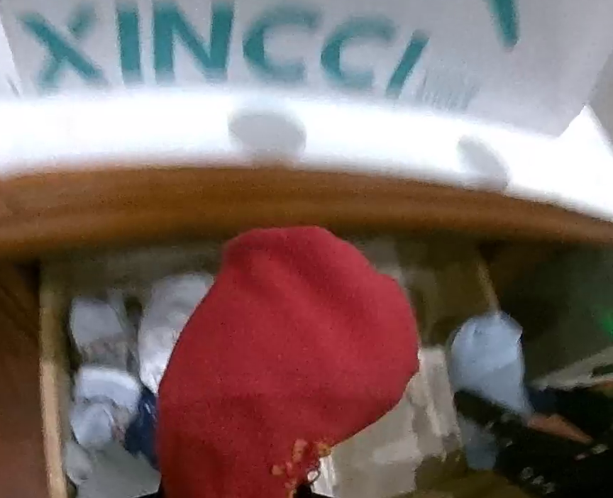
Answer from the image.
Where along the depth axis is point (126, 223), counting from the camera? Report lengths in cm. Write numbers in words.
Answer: Sixteen centimetres
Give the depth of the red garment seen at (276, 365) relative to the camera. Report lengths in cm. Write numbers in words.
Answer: Eight centimetres
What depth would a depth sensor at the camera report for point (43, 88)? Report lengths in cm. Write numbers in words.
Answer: Fifteen centimetres
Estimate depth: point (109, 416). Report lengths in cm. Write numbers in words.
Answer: Twenty-eight centimetres
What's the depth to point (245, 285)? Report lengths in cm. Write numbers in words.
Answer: Nine centimetres
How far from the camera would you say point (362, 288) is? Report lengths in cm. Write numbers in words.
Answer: Ten centimetres
